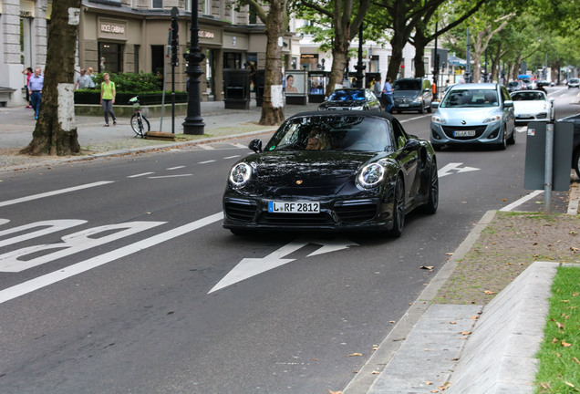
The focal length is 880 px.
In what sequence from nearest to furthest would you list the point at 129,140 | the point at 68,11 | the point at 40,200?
the point at 40,200, the point at 68,11, the point at 129,140

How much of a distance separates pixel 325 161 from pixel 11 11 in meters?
30.4

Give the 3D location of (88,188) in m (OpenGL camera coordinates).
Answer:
(-3.35, 0.14, -14.52)

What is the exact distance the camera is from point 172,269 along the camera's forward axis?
816cm

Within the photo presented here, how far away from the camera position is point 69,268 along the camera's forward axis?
8.13 meters

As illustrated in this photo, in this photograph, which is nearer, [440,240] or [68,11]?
[440,240]

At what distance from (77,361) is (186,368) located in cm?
70

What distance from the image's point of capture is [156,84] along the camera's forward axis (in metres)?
36.6

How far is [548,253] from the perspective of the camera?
8391 mm

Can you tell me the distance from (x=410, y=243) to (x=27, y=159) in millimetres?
11843

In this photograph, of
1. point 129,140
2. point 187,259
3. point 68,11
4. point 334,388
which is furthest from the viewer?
point 129,140

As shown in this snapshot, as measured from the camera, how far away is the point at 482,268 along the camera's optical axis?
7.74 meters

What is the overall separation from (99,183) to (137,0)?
113 ft

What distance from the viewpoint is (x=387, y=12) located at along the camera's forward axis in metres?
61.4

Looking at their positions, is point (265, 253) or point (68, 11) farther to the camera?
point (68, 11)

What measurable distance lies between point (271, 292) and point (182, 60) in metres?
43.1

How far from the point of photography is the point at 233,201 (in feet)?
30.6

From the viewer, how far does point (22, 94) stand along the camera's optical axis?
3803 cm

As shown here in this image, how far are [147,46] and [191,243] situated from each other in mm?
40724

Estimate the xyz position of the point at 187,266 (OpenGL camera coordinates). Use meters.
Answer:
(-0.97, -0.66, -8.29)

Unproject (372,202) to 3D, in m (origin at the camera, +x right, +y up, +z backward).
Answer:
(0.85, -0.05, -9.05)

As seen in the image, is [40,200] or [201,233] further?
[40,200]

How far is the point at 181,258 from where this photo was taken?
8.67 meters
